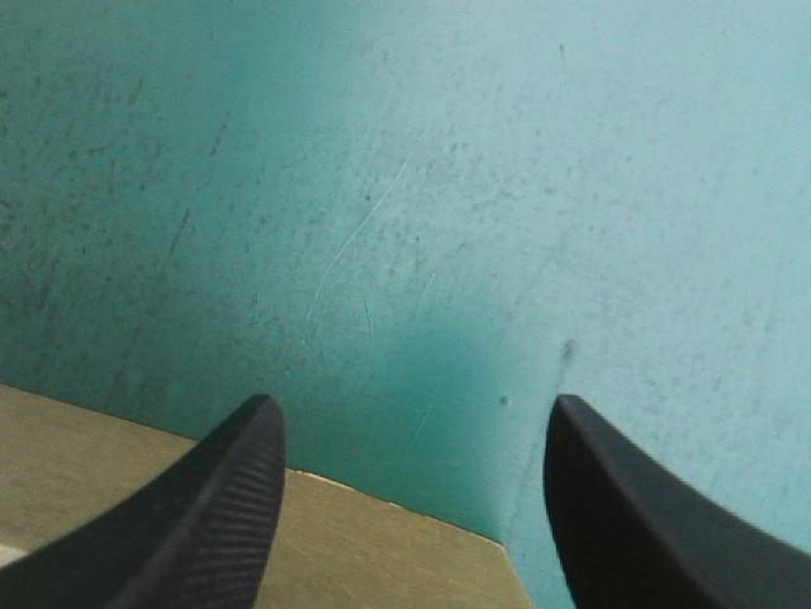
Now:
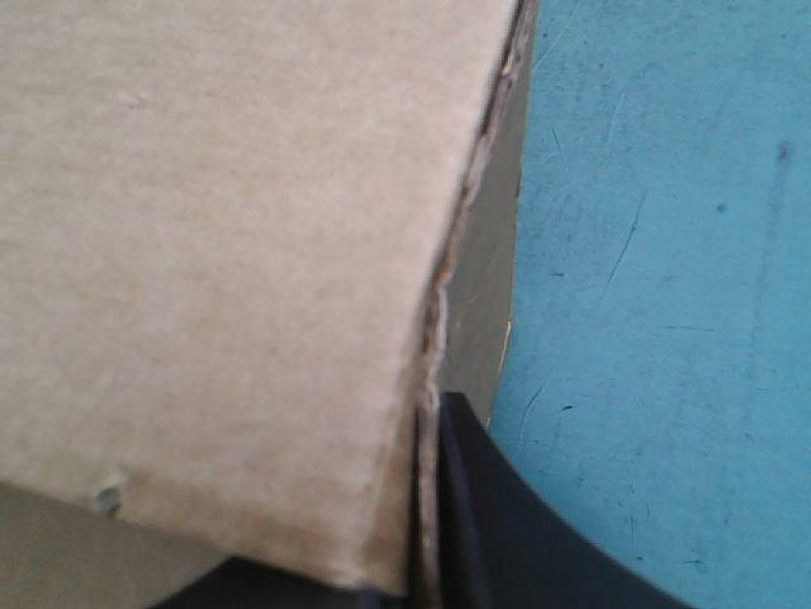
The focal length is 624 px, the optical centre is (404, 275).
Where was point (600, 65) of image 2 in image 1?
[416, 238]
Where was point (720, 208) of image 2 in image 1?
[503, 401]
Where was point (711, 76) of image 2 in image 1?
[516, 264]
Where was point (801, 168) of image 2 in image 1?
[581, 368]
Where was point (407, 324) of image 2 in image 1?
out of view
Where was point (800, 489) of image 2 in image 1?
out of view
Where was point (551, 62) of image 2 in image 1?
[370, 229]
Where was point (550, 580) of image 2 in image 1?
on the gripper
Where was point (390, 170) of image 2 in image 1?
out of view
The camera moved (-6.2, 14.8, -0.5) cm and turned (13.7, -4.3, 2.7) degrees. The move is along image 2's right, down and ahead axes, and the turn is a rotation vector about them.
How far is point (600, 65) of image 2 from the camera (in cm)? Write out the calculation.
Match in image 1: (416, 238)
Lens distortion: small
Without the rotation = (416, 238) rotated by (-13.7, 4.3, -2.7) degrees = (466, 387)
Shift in y = 387 - 65 = 322 px
Pixels from centre = 387 - 275 = 112 px
Depth = (focal length * move down - pixels from centre * move ahead) / shift = (624 * 14.8 - 112 * (-0.5)) / 322 = (9235.2 - (-56)) / 322 = 9291.2 / 322 = 28.9 cm
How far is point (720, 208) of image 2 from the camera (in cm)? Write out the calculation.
Match in image 1: (503, 401)
Lens distortion: small
Without the rotation = (503, 401) rotated by (-13.7, 4.3, -2.7) degrees = (572, 564)
Shift in y = 564 - 208 = 356 px
Pixels from centre = 564 - 275 = 289 px
Depth = (focal length * move down - pixels from centre * move ahead) / shift = (624 * 14.8 - 289 * (-0.5)) / 356 = (9235.2 - (-144.5)) / 356 = 9379.7 / 356 = 26.3 cm
